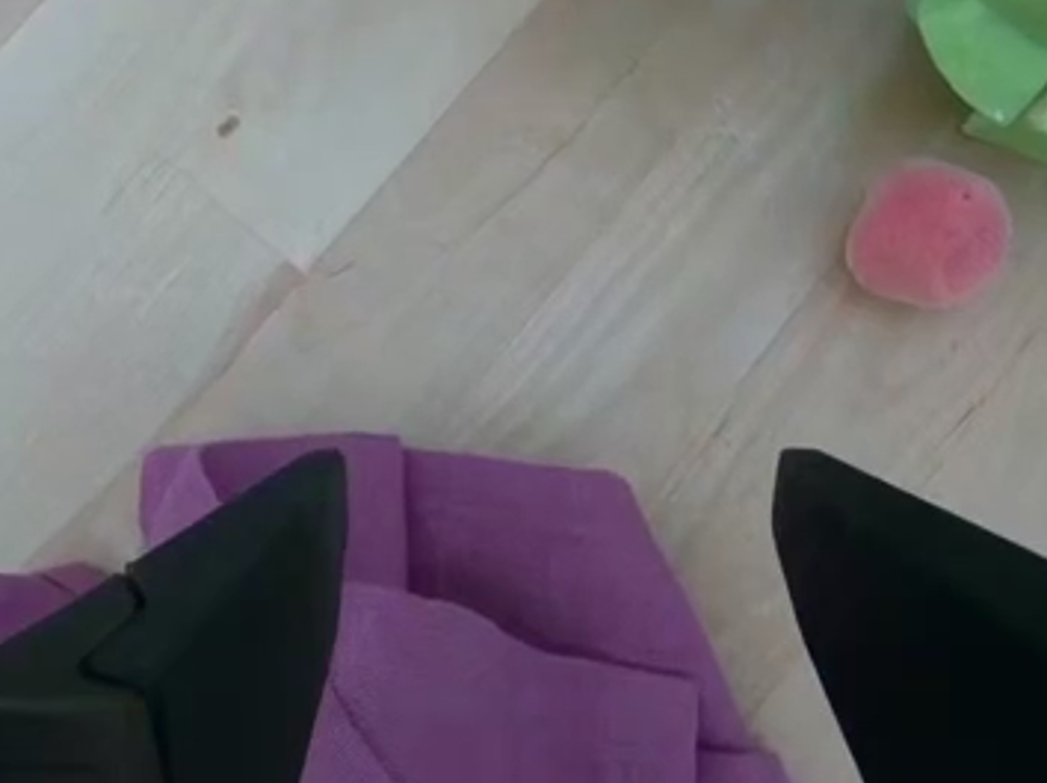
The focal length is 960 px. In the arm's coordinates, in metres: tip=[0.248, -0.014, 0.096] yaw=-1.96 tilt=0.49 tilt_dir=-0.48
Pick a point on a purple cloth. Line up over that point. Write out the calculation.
Purple cloth: at (530, 725)
Going straight down, the gripper lands at: (514, 486)
Error right in the image ≈ 0.001 m
Error up in the image ≈ -0.042 m
Image right, in the arm's axes = (cos(yaw), sin(yaw)) = (cos(-1.96), sin(-1.96)) = (-0.379, -0.925)
Image up, in the arm's axes = (-sin(yaw), cos(yaw)) = (0.925, -0.379)
Move = error right * image right + error up * image up = 0.001 * (-0.379, -0.925) + (-0.042) * (0.925, -0.379) = (-0.039, 0.015) m
Goal = tip + move = (0.248, -0.014) + (-0.039, 0.015) = (0.209, 0.001) m
Length of the move = sqrt((-0.039)^2 + 0.015^2) = 0.042 m
Lined up before the move (within 0.02 m)? 0.042 >= 0.02, so no
